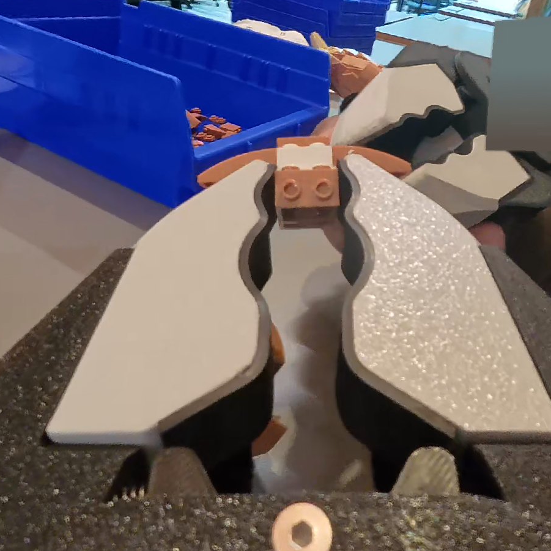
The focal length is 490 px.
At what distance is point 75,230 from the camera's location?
32.9cm

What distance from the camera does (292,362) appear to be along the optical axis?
0.859 feet

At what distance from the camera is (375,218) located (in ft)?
0.330

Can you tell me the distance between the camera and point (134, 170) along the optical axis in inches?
14.48

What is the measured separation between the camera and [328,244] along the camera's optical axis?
0.361m

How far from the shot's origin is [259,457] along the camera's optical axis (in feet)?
0.714

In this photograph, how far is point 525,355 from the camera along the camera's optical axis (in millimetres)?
74

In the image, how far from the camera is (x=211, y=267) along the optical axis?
9.2 centimetres

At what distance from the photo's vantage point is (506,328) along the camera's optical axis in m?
0.078

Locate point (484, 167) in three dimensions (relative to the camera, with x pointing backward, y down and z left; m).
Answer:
(-0.180, -0.043, -0.081)

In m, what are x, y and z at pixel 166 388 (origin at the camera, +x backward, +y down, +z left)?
(-0.073, 0.015, 0.015)
